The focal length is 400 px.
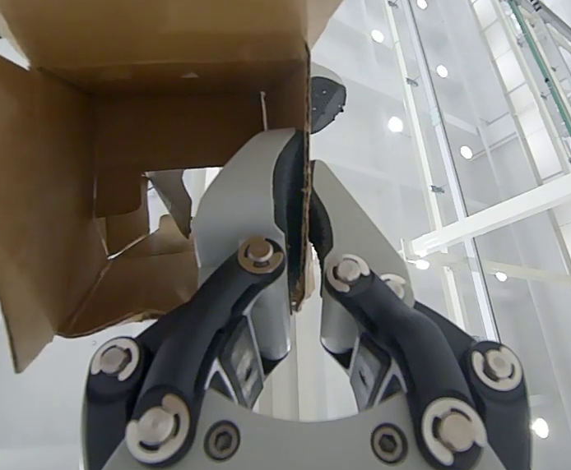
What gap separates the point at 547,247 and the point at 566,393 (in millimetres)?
1779

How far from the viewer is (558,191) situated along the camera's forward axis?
2.875 meters

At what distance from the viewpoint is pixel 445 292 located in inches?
178.58

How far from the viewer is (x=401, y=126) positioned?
5.185m

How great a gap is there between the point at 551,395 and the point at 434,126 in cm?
352.8

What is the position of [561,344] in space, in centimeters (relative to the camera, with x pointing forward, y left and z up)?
(494.6, -345.3, -138.8)

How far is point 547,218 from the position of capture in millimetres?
4995

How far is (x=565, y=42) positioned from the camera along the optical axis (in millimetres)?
5927

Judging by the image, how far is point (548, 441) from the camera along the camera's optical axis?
4.572m

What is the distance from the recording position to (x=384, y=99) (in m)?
5.294

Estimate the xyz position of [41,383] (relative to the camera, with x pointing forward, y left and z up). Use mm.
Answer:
(4609, 2678, -1619)

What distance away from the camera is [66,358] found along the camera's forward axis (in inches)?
185.45

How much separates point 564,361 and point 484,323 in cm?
163.2

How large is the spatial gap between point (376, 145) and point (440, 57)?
2.206m

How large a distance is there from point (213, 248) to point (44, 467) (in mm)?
5563

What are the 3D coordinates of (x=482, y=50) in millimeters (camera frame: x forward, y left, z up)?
(5915, -3255, 3004)

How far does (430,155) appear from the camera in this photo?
16.148ft
